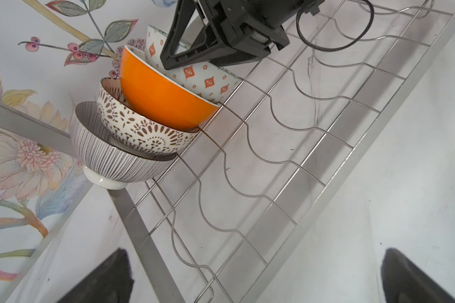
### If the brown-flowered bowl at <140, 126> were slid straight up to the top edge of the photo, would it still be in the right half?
No

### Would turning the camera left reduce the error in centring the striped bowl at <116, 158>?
Yes

